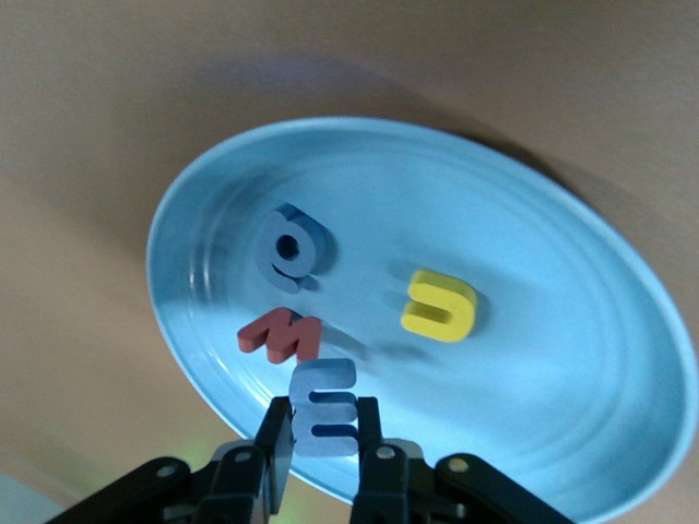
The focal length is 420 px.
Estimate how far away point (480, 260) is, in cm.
13.6
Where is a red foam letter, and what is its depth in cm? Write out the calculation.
Position in the image: (285, 337)
Edges: (237, 335), (320, 335)
Size in pixels = 320 - 237 = 83 px
Physical size ≈ 3.3 cm
Distance = focal length × physical size / size in pixels = 420 × 3.3 / 83 = 16.7 cm
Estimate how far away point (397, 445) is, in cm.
12.0
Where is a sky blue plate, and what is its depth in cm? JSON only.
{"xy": [569, 386], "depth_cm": 15.0}
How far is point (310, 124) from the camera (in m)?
0.11
